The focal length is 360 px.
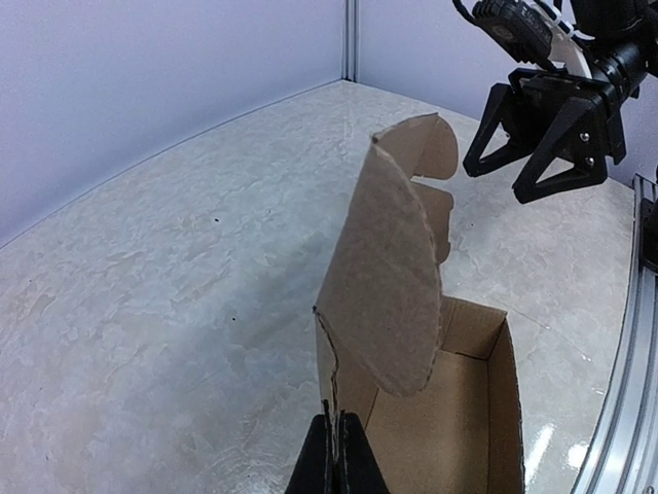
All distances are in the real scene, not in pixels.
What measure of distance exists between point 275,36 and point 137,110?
0.330 metres

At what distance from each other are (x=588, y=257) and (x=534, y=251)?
0.082 metres

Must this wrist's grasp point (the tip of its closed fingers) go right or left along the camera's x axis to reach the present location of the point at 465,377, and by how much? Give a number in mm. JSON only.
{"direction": "right", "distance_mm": 107}

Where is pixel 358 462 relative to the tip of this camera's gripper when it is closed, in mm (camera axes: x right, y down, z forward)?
(5, -5, -26)

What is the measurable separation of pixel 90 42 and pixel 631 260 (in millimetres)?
829

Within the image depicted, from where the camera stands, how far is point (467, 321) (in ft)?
0.879

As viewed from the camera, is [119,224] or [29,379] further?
[119,224]

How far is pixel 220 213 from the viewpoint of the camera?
0.438 m

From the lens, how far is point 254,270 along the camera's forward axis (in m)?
0.368

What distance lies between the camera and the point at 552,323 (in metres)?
0.307

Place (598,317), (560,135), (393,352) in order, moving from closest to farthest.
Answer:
(393,352), (560,135), (598,317)

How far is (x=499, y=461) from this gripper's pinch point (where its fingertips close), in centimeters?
17.0

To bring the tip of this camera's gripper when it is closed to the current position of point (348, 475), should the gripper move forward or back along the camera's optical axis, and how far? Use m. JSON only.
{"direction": "back", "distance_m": 0.030}

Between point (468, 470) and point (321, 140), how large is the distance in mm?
513

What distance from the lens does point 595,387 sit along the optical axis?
25.1 cm

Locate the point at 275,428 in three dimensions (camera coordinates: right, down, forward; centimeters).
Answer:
(-4.1, 13.5, 24.7)

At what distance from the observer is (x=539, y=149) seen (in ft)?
0.653

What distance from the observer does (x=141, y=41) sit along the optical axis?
0.468m

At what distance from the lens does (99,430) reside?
231 millimetres

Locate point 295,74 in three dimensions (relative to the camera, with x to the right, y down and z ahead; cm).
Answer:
(-8.0, -39.7, 76.8)

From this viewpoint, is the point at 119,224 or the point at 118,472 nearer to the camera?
the point at 118,472

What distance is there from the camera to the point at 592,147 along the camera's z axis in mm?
198

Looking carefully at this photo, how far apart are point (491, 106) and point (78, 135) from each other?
1.877ft

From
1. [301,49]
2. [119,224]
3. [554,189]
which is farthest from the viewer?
[301,49]

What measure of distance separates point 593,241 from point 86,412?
1.970 feet

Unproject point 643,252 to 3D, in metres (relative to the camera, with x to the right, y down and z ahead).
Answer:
(0.423, 0.007, 0.364)

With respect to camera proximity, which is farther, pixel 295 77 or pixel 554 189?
pixel 295 77
